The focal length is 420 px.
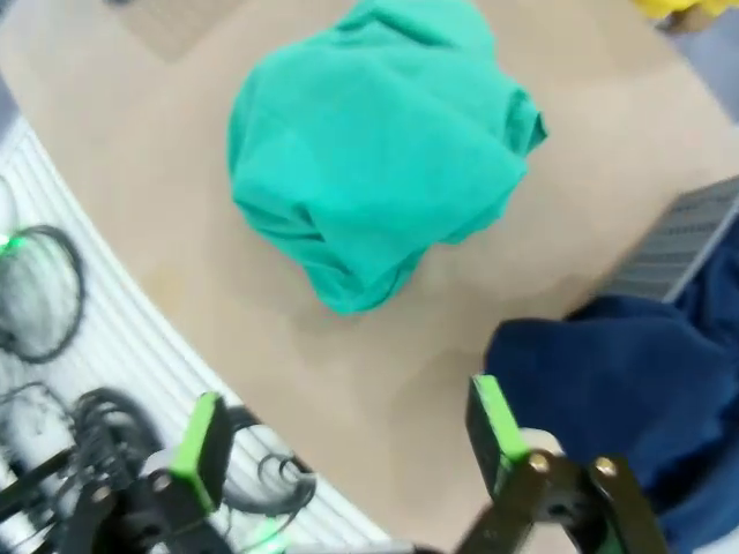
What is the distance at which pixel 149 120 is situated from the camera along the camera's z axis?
1.230ft

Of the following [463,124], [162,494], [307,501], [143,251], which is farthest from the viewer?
[307,501]

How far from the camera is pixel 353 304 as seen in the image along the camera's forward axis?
0.325 m

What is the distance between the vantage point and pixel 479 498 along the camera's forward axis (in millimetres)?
377

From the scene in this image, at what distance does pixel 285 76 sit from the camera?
26.2 cm

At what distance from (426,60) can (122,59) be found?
14.30 inches

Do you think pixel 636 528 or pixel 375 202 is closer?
pixel 636 528

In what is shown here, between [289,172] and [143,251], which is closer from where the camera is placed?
[289,172]

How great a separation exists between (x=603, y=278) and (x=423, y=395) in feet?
0.664

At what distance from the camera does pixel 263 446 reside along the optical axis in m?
0.539

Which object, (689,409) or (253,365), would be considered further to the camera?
(253,365)

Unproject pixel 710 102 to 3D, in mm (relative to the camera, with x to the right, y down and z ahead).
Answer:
(390, -214, 328)

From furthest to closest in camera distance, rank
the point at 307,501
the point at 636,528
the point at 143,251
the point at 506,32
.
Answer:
the point at 307,501
the point at 143,251
the point at 506,32
the point at 636,528

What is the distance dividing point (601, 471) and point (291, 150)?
0.813 ft

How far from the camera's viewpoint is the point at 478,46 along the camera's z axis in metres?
0.273

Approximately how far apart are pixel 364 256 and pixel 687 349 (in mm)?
212

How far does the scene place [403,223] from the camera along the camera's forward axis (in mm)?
259

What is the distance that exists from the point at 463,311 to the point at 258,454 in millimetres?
361

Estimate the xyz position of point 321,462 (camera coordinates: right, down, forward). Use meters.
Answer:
(-0.047, 0.168, 0.385)

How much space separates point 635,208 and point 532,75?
0.532 ft

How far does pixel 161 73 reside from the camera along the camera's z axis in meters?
0.370

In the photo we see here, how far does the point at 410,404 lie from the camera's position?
1.231 ft

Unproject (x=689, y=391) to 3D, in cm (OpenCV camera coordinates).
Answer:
(17.0, 5.4, 17.2)
